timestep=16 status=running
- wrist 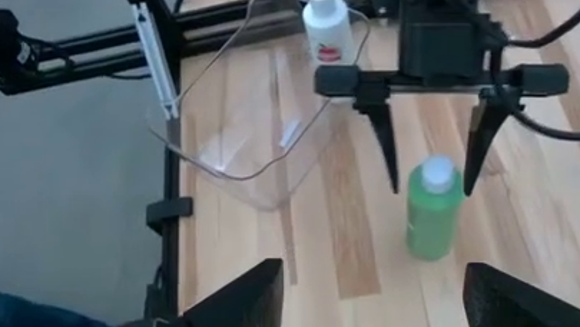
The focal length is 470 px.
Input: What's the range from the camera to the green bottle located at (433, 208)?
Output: about 39cm
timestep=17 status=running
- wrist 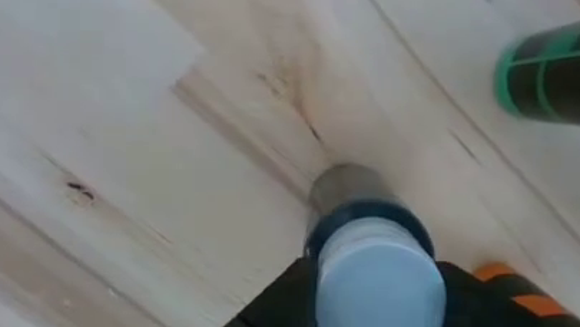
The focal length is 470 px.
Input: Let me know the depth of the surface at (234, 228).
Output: about 19cm
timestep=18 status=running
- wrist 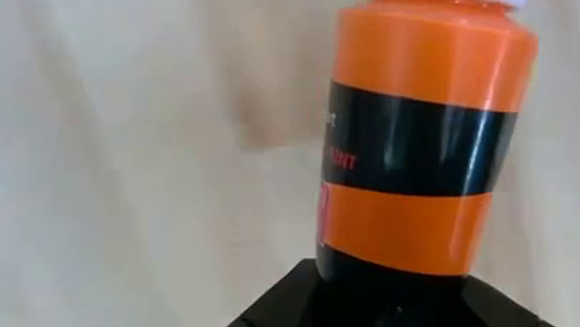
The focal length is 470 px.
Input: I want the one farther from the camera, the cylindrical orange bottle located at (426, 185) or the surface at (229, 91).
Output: the surface at (229, 91)
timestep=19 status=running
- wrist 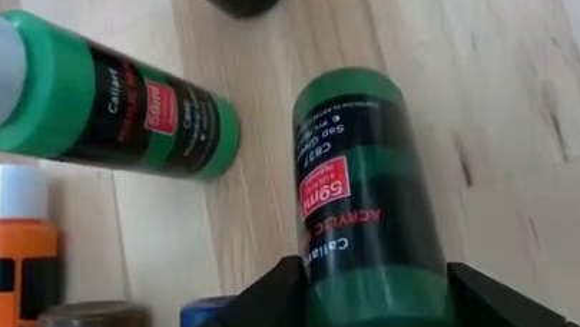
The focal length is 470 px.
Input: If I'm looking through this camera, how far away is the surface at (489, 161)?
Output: about 13cm
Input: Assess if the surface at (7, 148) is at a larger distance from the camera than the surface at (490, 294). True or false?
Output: true
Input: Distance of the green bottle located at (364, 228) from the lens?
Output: about 9cm
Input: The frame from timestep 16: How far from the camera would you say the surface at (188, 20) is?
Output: about 75cm
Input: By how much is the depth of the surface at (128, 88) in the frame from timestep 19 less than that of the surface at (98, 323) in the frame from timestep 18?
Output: 3cm
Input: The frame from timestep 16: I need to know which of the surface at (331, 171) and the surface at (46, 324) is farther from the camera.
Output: the surface at (46, 324)
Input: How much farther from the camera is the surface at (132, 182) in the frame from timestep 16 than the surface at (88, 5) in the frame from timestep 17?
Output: 157cm
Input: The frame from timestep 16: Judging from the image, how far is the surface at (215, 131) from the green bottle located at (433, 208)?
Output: about 36cm
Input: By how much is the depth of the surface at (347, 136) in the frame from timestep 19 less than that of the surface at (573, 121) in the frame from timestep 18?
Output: 3cm
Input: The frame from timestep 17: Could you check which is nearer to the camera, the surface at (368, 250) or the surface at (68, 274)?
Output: the surface at (368, 250)
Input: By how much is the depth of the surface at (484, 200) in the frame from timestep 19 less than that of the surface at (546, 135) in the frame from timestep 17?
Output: 5cm
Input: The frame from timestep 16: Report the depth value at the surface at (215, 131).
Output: about 65cm
